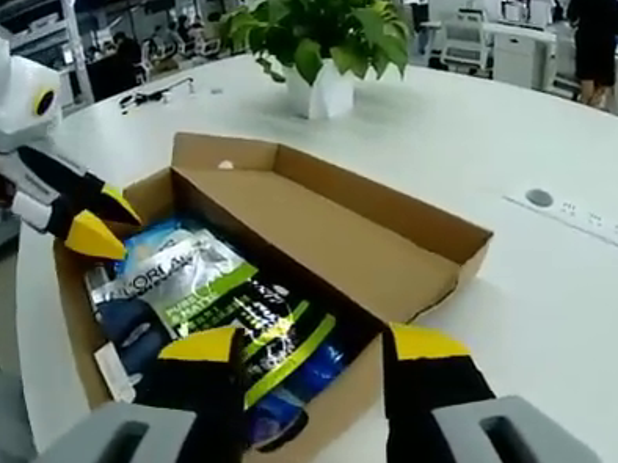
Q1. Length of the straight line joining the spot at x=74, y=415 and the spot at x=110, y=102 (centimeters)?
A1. About 139.1 cm apart.

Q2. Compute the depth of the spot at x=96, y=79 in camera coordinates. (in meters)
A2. I'd say 2.006 m.

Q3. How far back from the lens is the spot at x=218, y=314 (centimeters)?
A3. Roughly 20.5 cm from the viewpoint.

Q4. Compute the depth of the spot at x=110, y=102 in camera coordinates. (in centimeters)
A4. Somewhere near 118.6 cm.

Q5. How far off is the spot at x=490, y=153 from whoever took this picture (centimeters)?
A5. Roughly 46.9 cm from the viewpoint.

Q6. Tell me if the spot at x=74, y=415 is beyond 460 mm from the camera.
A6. Nope

